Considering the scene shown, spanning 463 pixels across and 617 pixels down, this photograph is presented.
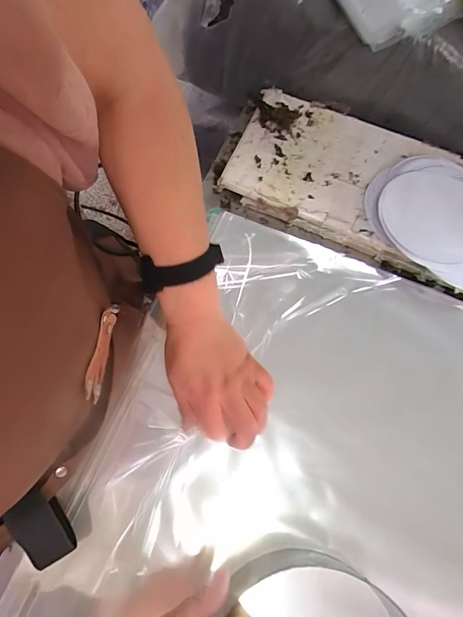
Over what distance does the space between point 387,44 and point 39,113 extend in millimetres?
439

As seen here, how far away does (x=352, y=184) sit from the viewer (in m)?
0.479

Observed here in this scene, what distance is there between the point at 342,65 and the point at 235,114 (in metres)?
0.209

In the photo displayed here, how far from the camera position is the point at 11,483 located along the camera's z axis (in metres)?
0.208

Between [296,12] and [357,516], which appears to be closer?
[357,516]

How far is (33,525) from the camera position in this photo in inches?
10.81

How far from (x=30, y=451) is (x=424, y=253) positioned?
43.1 centimetres

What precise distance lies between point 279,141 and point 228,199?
103mm

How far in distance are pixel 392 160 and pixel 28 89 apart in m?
0.467

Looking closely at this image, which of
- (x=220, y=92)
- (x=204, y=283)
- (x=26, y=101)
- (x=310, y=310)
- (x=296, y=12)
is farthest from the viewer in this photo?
(x=220, y=92)

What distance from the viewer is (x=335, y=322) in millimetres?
413

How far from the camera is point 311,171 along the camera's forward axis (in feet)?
1.540

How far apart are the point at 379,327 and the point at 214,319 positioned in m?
0.189

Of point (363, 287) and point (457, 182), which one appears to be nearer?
point (363, 287)

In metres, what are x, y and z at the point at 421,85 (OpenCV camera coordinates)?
(0.225, -0.271, 0.469)

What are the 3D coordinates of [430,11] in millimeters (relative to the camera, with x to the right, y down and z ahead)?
(205, -315, 409)

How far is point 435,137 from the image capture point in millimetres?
504

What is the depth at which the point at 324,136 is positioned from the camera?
1.609 feet

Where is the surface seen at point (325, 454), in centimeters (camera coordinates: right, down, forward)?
(8.9, 14.4, 38.3)

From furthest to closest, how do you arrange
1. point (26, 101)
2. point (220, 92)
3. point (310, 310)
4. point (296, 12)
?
point (220, 92)
point (296, 12)
point (310, 310)
point (26, 101)

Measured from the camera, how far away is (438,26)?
1.377 ft

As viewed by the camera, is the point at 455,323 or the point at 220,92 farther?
the point at 220,92

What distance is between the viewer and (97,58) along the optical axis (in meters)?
0.205
